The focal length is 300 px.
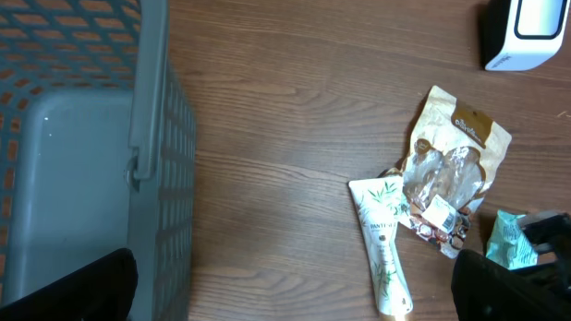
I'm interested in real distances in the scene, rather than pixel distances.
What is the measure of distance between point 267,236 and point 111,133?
0.913 feet

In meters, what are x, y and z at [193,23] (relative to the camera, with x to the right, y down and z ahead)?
(-0.145, -0.217, 0.474)

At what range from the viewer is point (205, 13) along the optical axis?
476mm

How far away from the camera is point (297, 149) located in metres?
0.464

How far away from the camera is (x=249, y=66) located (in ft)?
1.548

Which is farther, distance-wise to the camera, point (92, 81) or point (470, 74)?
point (470, 74)

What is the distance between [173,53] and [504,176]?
563 mm

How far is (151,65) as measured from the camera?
0.180m

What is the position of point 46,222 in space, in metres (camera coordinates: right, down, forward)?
(-0.341, 0.089, 0.428)

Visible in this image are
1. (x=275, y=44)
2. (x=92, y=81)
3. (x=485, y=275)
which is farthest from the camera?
(x=275, y=44)

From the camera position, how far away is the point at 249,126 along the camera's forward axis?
46.3 centimetres

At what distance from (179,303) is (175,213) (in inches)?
4.82

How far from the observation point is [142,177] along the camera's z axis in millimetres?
178

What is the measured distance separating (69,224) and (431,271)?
0.540 meters

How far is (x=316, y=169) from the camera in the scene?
1.517 ft

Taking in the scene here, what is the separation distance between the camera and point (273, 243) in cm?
44.9

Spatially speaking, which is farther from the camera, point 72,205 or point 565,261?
point 72,205

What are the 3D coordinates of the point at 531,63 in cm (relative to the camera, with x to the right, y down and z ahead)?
(39.2, -15.5, 46.6)

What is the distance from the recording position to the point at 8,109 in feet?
1.306

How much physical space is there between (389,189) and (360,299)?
17.1 centimetres

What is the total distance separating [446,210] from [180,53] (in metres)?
0.468

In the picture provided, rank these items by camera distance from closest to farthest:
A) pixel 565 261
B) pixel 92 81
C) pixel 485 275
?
pixel 485 275 → pixel 565 261 → pixel 92 81

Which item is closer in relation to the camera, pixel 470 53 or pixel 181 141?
pixel 181 141
